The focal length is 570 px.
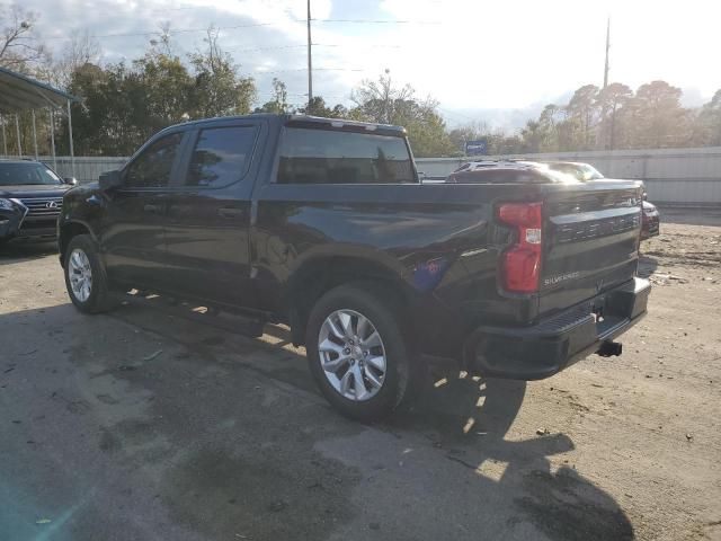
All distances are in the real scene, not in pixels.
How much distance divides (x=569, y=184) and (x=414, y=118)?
42302 mm

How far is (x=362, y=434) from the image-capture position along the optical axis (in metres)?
3.67

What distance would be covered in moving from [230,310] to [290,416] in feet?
3.93

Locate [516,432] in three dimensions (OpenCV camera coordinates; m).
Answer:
(1.01, 1.04, 3.71)

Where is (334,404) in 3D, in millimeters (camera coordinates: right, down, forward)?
(-180, 907, 3902)

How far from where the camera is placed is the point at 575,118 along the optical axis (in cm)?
5094

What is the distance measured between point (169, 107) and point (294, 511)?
1300 inches

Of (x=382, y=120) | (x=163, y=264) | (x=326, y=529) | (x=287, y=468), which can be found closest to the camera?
(x=326, y=529)

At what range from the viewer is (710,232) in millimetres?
14406

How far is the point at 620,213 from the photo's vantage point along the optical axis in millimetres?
3748

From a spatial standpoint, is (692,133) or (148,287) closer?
(148,287)

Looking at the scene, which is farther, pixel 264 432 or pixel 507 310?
pixel 264 432

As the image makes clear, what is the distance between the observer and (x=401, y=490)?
3.03 m

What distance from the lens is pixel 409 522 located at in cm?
276

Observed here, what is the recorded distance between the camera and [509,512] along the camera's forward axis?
2.84 m

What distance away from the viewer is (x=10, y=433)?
3.65 metres

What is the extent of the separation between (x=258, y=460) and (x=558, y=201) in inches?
87.7

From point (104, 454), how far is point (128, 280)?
106 inches

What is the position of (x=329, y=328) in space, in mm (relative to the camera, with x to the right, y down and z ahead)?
(-208, 390, 3857)

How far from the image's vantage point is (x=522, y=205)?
9.70 ft

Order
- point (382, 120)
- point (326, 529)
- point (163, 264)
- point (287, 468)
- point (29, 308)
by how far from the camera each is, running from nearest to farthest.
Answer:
point (326, 529) < point (287, 468) < point (163, 264) < point (29, 308) < point (382, 120)

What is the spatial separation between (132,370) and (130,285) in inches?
52.1

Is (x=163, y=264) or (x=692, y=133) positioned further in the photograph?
(x=692, y=133)
